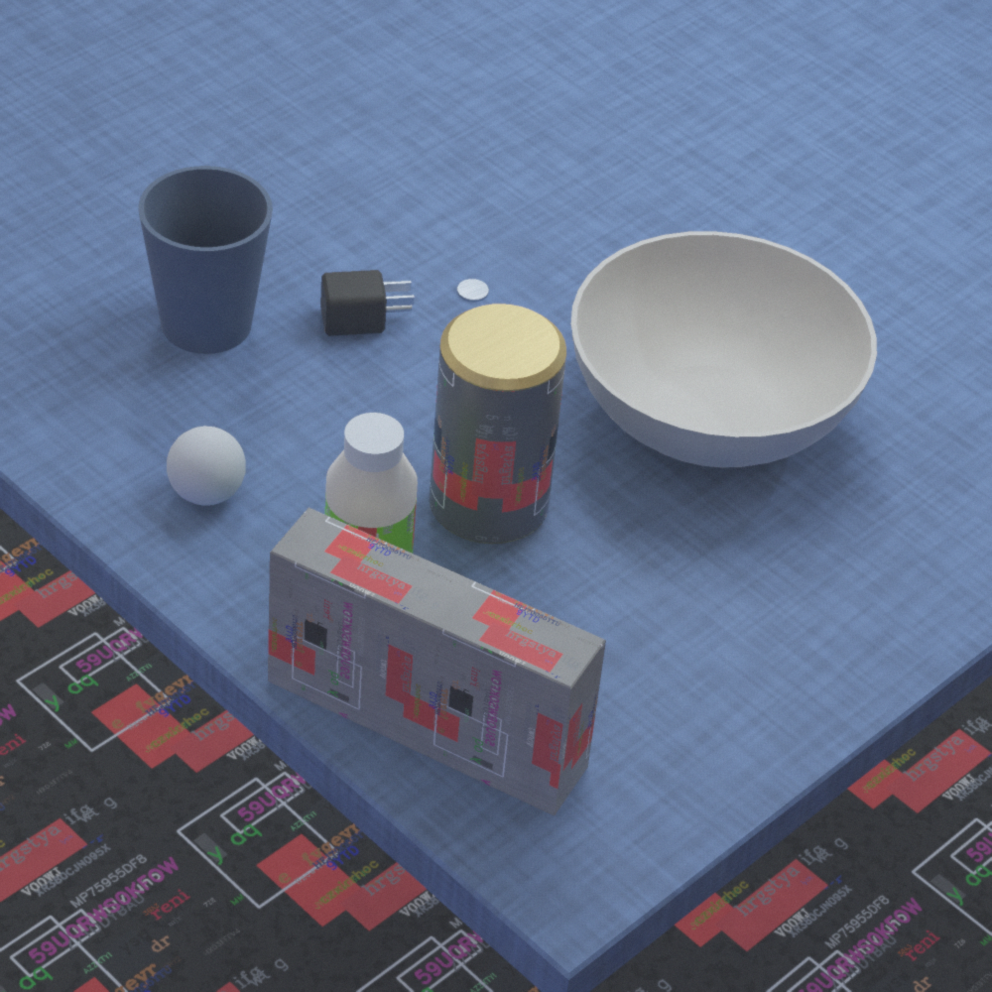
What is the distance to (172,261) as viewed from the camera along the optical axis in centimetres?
155.4

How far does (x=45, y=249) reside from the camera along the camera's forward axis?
5.465 ft

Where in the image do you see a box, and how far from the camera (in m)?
(433, 660), 1.359 m

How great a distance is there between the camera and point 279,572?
1.376m

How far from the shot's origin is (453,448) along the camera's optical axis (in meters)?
1.475

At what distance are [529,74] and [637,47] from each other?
8.1 centimetres

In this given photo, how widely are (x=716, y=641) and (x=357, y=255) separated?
360 mm

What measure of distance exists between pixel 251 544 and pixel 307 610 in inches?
5.19

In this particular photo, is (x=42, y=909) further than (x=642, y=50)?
Yes

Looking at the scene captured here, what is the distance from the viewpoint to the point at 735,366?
162.7cm

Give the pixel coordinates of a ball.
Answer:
(205, 465)

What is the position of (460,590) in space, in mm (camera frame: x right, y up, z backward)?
(-17, -46, -1360)

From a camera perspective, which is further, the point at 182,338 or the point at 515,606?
the point at 182,338

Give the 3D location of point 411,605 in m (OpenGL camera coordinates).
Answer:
(-0.041, -0.053, -1.350)

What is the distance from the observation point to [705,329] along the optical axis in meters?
1.636

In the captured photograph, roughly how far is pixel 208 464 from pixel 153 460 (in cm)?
6.3

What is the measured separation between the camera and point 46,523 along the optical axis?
1.516 m

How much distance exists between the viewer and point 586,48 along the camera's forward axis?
1845 millimetres

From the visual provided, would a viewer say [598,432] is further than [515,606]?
Yes
